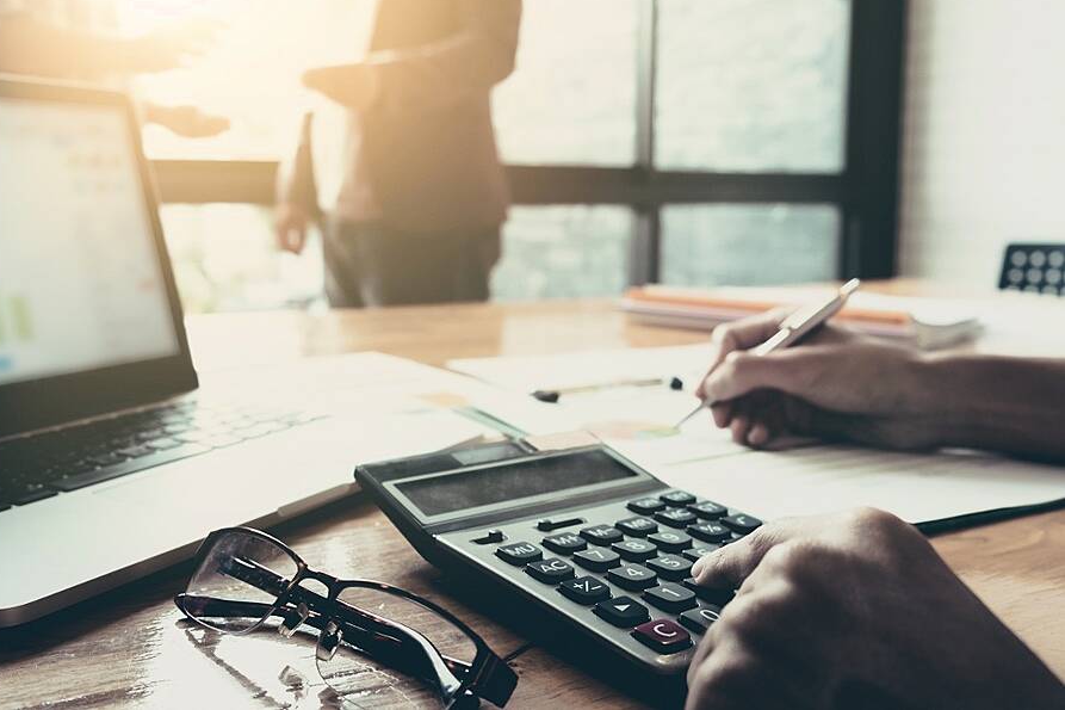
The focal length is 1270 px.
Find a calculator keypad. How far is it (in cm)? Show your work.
Pixel: (629, 567)
Edge pixels: (471, 551), (760, 525)
Apparent size = √((760 - 471)² + (551 - 525)²) = 290 px
Actual size ≈ 10.6 cm
Distance from the camera = focal length · actual size / apparent size = 1270 · 10.6 / 290 = 46.4 cm
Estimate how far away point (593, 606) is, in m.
0.438
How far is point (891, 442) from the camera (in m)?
0.675
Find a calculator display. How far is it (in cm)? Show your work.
Pixel: (512, 483)
Edge pixels: (404, 497), (632, 470)
Apparent size = √((632 - 404)² + (497 - 470)²) = 230 px
Actual size ≈ 9.8 cm
Distance from the camera = focal length · actual size / apparent size = 1270 · 9.8 / 230 = 54.1 cm
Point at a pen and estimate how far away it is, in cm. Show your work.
Pixel: (794, 329)
Edge pixels: (673, 425), (859, 279)
Apparent size = √((859 - 673)² + (425 - 279)²) = 236 px
Actual size ≈ 13.7 cm
Distance from the camera = focal length · actual size / apparent size = 1270 · 13.7 / 236 = 73.7 cm
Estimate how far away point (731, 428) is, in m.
0.701
